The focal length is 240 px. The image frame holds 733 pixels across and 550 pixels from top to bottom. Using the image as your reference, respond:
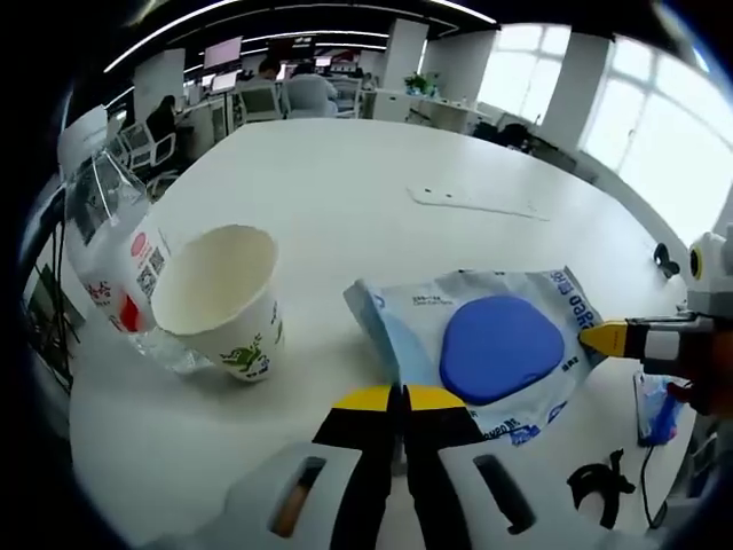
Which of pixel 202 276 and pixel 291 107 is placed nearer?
pixel 202 276

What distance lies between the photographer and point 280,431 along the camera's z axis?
11.9 cm

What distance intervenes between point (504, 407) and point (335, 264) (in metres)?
0.18

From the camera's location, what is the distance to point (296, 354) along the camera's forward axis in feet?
0.52

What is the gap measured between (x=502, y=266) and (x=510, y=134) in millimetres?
2469

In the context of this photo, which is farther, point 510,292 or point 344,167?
point 344,167

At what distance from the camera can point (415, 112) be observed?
3970mm

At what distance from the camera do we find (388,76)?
146.16 inches

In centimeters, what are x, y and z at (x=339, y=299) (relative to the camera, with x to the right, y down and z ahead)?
(-4.2, 1.4, 19.6)

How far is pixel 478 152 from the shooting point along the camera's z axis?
0.62 m

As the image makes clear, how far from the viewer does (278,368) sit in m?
0.15

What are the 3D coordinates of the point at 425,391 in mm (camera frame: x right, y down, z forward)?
(16, 49, 100)

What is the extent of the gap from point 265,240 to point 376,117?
300.2 cm

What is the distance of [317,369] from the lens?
0.15m

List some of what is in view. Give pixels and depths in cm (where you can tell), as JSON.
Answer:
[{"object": "table", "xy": [344, 172], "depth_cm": 36.1}, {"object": "small blue pack", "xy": [655, 403]}, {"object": "power strip", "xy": [472, 201], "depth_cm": 36.5}, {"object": "water bottle", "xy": [105, 246]}, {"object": "black cable", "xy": [598, 490]}, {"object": "flat packet", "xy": [495, 350], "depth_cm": 14.3}]

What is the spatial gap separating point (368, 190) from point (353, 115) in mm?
2653

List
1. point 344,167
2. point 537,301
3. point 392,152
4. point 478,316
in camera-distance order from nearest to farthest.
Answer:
point 478,316 < point 537,301 < point 344,167 < point 392,152

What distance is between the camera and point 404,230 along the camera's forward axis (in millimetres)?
274
